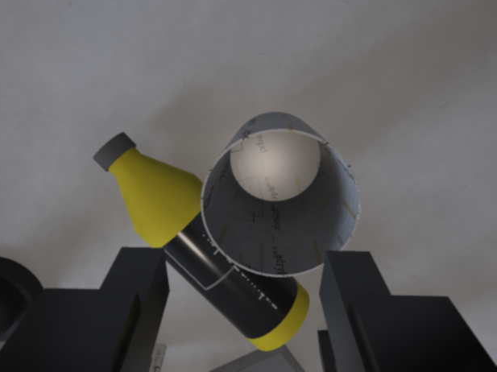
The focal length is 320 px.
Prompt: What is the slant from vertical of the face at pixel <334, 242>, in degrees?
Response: 1

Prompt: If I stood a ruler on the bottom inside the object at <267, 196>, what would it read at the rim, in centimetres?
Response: 10.2

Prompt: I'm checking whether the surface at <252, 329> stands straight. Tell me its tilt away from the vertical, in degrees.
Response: 73

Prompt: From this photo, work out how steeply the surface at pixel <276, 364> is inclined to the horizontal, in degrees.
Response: 0

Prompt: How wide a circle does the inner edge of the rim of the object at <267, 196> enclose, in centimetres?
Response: 7.8

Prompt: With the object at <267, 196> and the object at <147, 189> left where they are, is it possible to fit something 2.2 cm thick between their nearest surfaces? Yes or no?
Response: no

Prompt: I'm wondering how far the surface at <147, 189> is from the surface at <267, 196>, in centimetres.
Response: 9.9

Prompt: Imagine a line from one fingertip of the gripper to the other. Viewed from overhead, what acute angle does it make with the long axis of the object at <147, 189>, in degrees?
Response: 47

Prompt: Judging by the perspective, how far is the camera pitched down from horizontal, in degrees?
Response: 71

